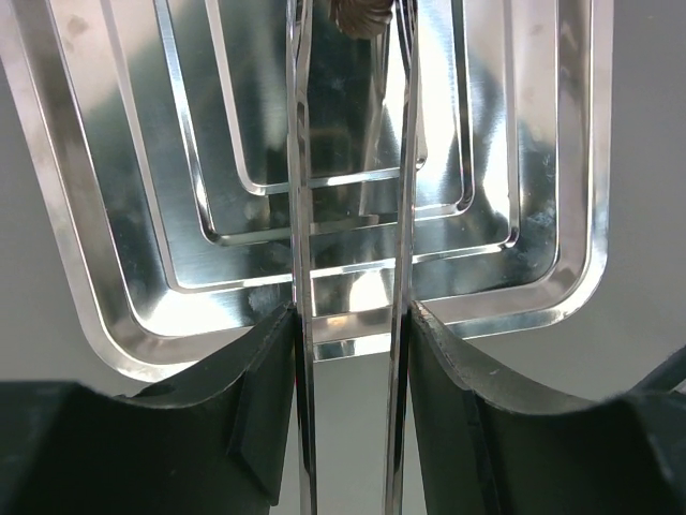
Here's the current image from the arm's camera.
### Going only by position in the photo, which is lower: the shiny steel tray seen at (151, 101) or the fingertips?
the fingertips

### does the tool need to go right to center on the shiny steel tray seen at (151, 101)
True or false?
false

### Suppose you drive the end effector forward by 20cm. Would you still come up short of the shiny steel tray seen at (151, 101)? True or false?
false

